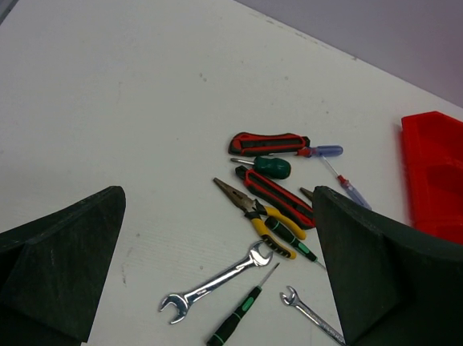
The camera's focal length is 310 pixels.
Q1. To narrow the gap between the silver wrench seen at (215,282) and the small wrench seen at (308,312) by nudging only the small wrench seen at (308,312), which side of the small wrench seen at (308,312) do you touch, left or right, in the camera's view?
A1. right

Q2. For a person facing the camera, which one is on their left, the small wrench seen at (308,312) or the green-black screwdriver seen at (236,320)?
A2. the small wrench

